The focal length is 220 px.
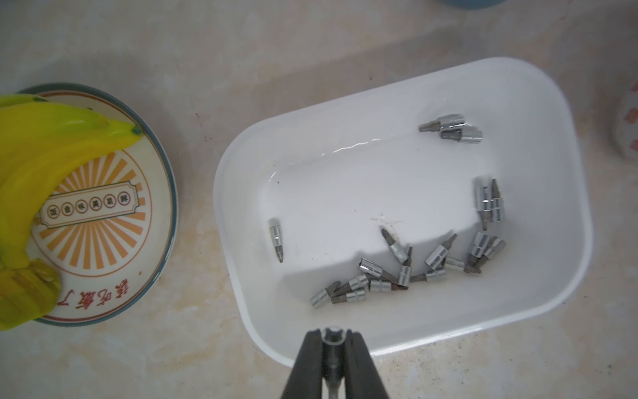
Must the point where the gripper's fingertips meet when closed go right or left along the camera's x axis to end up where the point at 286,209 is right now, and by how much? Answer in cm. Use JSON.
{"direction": "left", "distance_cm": 3.5}

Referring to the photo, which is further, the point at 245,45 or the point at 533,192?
the point at 245,45

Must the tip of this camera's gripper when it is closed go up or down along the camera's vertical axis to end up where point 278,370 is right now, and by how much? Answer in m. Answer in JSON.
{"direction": "down", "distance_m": 0.101}

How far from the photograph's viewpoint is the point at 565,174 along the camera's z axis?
0.161 m

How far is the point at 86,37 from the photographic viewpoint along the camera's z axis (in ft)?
0.694

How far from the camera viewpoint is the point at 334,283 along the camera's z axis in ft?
0.700

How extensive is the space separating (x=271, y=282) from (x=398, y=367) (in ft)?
0.477

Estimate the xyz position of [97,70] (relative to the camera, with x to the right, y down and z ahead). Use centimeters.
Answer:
(-21.5, -12.1, 21.2)

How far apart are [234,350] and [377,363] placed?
0.459 feet

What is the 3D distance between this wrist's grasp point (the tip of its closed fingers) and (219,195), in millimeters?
115

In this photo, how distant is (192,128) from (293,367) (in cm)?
21.8

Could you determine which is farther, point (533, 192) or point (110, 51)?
point (110, 51)

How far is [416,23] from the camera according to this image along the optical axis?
207mm

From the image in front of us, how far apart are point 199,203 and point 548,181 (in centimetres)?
30.1

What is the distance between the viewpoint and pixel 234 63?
0.211m

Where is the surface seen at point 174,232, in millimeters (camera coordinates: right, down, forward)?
(-132, 21, 197)

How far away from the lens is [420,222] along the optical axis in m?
0.211

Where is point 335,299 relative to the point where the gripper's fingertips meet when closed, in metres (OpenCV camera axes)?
(0.011, 0.032, 0.117)

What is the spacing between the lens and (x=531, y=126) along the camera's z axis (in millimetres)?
176

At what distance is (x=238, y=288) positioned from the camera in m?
0.155

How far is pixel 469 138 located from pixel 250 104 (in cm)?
20.8

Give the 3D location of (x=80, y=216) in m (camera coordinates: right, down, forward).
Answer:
(-0.233, 0.008, 0.214)

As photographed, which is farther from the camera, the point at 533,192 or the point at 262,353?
the point at 262,353

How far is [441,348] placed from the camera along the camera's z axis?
216 millimetres

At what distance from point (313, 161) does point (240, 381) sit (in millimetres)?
214
